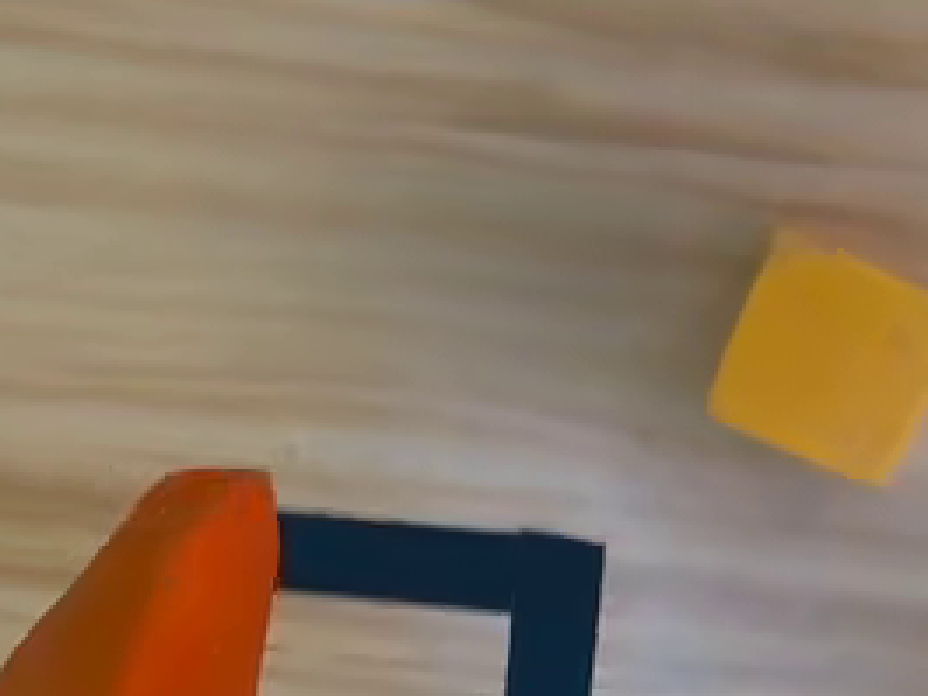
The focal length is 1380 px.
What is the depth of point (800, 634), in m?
0.310
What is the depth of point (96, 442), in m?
0.315
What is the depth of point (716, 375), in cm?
30.2
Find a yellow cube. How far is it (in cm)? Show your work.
Location: (842, 348)
Endpoints: (794, 451), (876, 266)
Apparent size = sqrt((876 - 794)**2 + (451 - 266)**2) = 202 px
Real size ~ 4.1 cm
Depth = focal length * real size / apparent size = 1380 * 4.1 / 202 = 28.0 cm
